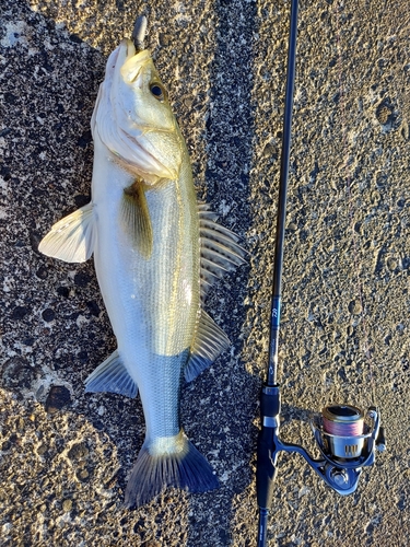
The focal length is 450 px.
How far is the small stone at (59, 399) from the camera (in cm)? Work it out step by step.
Endpoints: (53, 385), (53, 413)
True span ≈ 3.2 cm
Span in pixels = 413 - 385 = 28 px
Distance from the camera = focal length × true span / span in pixels = 450 × 3.2 / 28 = 51.4 cm
